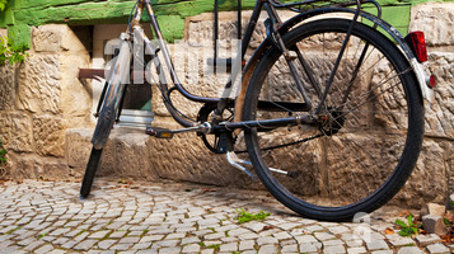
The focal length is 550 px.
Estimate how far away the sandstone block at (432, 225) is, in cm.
237.9
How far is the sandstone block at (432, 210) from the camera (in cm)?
254.1
